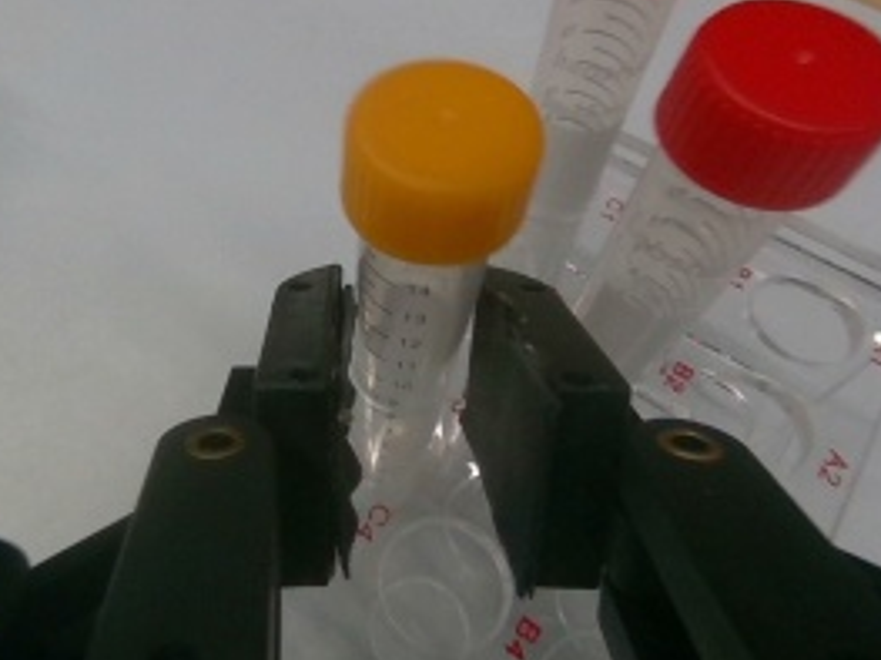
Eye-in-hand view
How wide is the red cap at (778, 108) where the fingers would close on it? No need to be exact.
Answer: 2 cm.
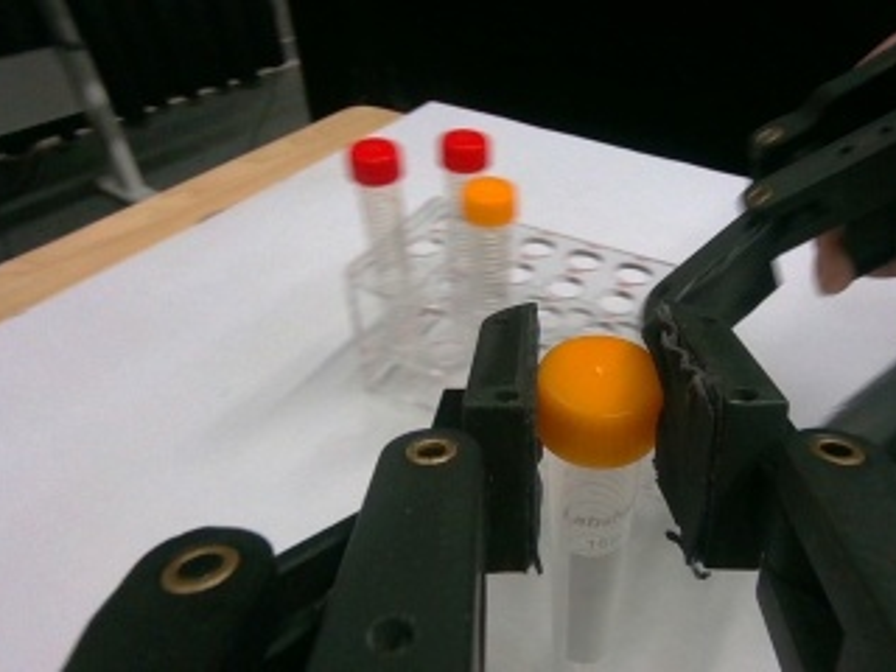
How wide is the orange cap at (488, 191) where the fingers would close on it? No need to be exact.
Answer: 2 cm.
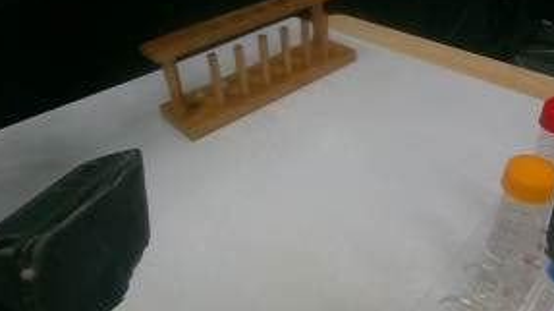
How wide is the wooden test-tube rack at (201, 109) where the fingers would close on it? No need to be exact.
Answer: 10 cm.
